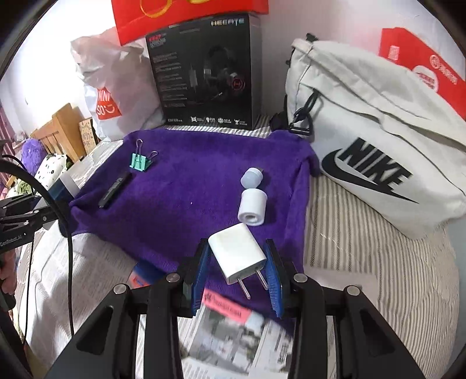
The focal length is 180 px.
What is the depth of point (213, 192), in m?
0.236
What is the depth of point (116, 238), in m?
0.160
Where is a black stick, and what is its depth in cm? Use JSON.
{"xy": [114, 189], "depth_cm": 24.0}
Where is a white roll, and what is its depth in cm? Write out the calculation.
Location: (252, 210)
Opposite edges: (239, 205), (265, 209)
Size in the image = √((265 - 239)² + (209 - 205)²) = 26 px
True size ≈ 2.8 cm
Distance = focal length · true size / size in the image = 180 · 2.8 / 26 = 19.4 cm
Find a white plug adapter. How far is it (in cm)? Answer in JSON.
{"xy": [237, 256], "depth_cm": 10.2}
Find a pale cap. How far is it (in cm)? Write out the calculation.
Location: (252, 178)
Opposite edges: (243, 187), (260, 170)
Size in the image = √((260 - 243)² + (187 - 170)²) = 24 px
True size ≈ 3.0 cm
Distance = focal length · true size / size in the image = 180 · 3.0 / 24 = 22.5 cm
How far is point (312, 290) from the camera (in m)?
0.064
